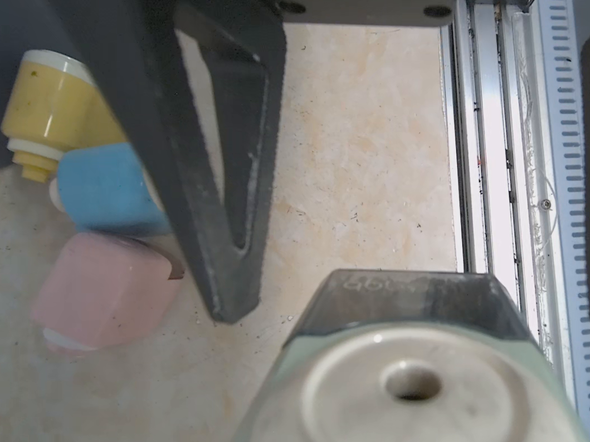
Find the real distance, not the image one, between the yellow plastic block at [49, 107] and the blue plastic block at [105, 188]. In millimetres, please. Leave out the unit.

66

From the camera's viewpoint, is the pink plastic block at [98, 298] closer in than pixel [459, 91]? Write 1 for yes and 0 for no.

1

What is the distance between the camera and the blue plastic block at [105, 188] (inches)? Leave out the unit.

11.8

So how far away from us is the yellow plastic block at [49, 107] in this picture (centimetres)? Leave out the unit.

31.2

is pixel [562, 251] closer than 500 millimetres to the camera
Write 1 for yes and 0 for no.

1

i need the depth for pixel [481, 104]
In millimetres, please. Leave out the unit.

342

